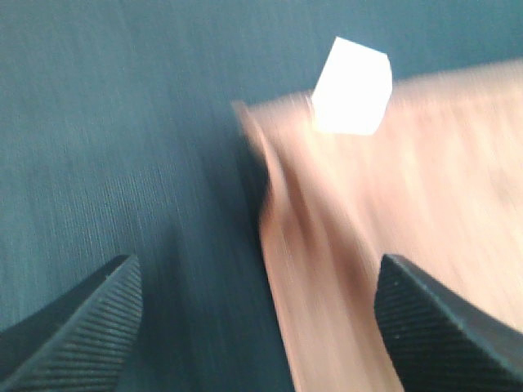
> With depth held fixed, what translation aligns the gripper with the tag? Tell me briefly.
Centering the claw on the tag means moving it 0.051 m right and 0.041 m up.
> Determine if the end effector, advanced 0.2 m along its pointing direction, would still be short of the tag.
no
